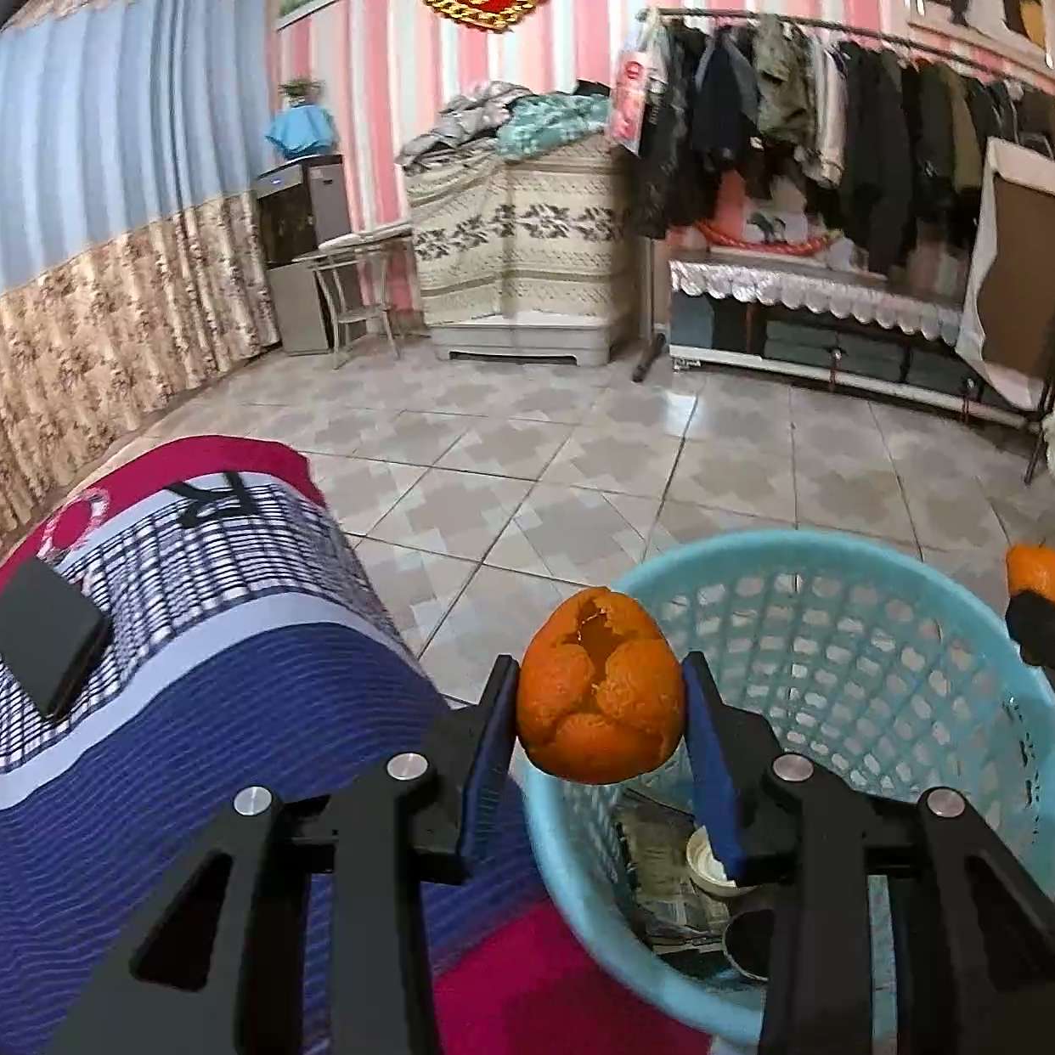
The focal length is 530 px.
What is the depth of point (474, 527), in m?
1.112
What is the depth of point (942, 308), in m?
1.356
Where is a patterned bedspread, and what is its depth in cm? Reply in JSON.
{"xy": [174, 647], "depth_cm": 19.4}
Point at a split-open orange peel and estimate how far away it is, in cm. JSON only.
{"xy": [599, 689], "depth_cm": 9.9}
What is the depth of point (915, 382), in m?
1.550
